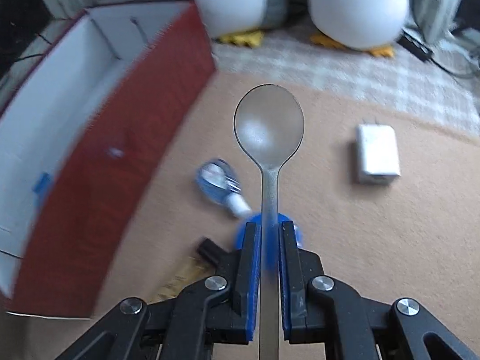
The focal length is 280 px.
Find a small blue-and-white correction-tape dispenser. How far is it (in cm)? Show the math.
Location: (221, 186)
Edge pixels: (207, 199), (239, 184)
Size in pixels = √((239 - 207)² + (199 - 184)²) = 35 px
Real size ≈ 3.1 cm
Distance = focal length × real size / size in pixels = 280 × 3.1 / 35 = 24.8 cm
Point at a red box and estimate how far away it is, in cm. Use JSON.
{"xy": [112, 161], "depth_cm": 19.3}
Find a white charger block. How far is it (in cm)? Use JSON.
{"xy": [376, 152], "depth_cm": 22.3}
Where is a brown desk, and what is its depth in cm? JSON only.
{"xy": [423, 250], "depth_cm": 20.0}
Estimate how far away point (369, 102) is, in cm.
27.6
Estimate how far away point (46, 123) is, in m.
0.271
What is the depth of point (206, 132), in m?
0.275
